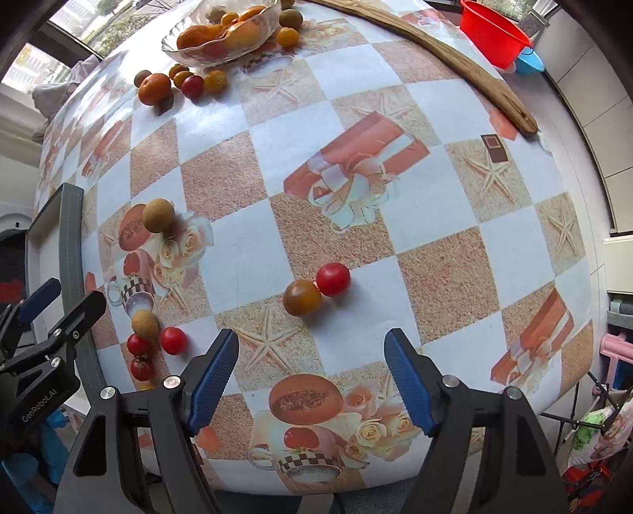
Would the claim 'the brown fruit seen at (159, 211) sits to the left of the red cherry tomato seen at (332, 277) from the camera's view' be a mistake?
no
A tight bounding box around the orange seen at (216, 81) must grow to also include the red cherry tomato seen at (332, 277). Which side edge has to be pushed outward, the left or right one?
right
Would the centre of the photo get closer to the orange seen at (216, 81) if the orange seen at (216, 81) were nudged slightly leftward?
no
